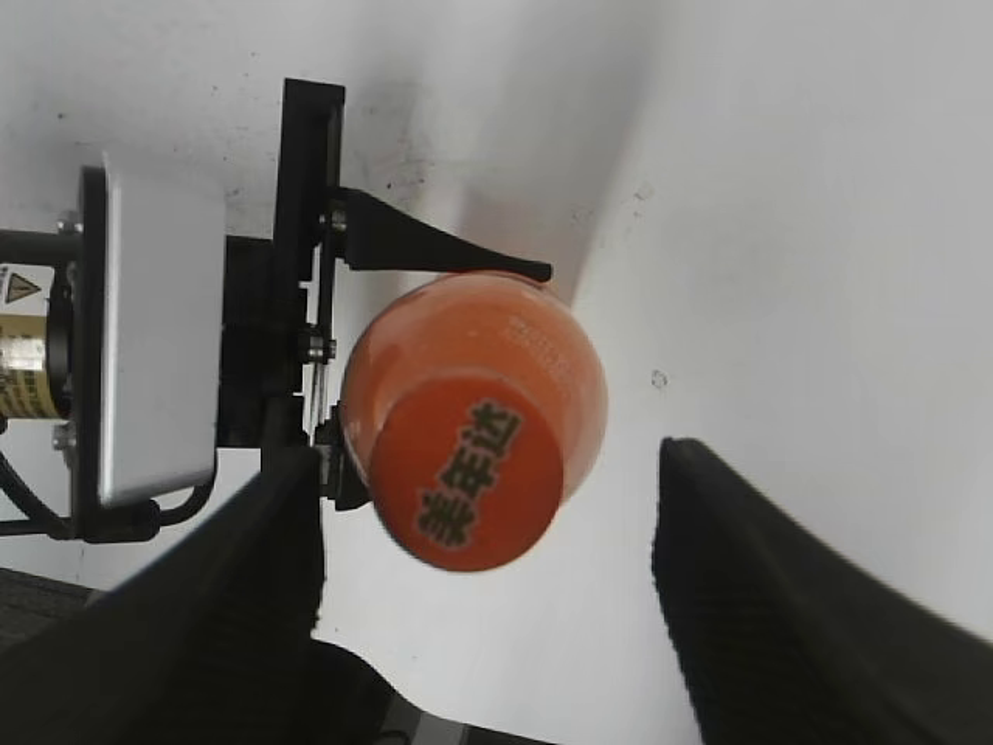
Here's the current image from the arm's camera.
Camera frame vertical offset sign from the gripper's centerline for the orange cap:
up
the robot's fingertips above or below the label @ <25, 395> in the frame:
below
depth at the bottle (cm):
11
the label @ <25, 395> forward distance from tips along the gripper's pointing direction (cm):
8
